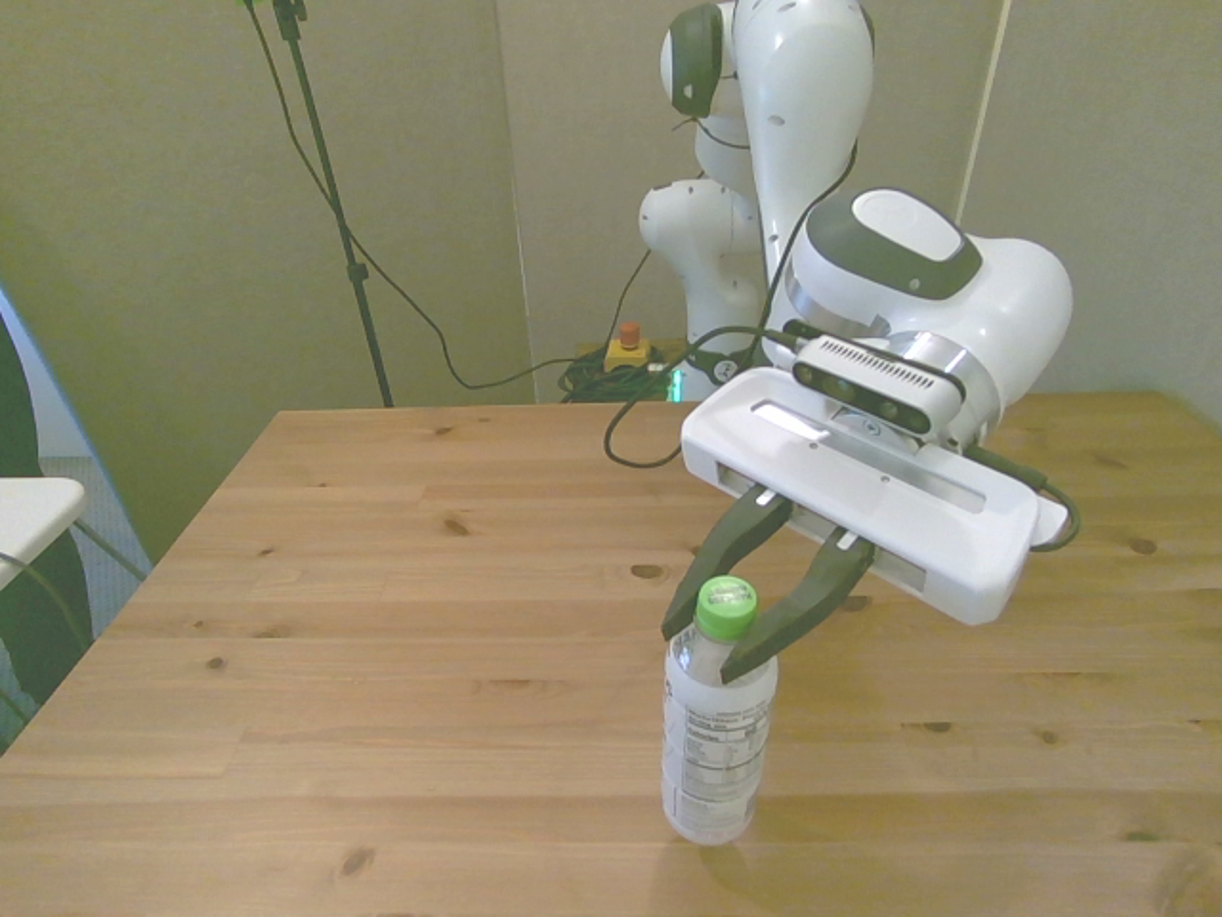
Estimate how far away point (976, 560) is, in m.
0.348
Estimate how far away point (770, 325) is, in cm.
53.6
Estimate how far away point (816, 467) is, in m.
0.409
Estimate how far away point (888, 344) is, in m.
0.433
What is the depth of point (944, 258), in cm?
43.8
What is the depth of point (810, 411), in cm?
43.9
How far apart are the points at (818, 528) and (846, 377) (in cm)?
8.9
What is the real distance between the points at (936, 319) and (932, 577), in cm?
16.3
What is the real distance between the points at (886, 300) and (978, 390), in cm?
7.8
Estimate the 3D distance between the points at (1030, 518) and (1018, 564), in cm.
2.8
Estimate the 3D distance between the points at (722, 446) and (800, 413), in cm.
5.2
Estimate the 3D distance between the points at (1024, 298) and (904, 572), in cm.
18.7
